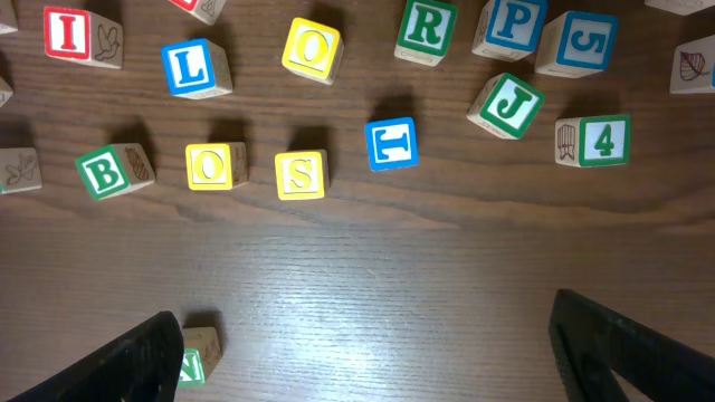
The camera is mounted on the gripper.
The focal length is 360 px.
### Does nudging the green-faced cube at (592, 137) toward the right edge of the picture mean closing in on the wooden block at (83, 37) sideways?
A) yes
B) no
B) no

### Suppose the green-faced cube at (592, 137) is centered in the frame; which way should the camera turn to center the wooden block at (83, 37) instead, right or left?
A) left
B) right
A) left

